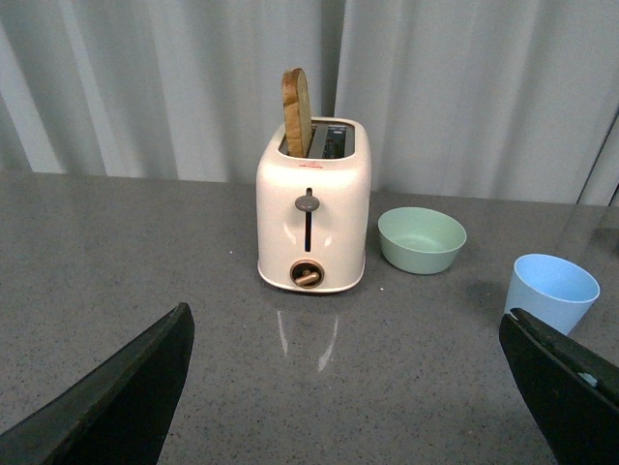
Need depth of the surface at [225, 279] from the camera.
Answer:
498 millimetres
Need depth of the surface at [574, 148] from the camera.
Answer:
662 millimetres
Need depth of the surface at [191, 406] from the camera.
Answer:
342 millimetres
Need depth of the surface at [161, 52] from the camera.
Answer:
633 millimetres
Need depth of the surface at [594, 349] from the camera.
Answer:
410 millimetres
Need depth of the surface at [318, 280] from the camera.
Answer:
439 millimetres
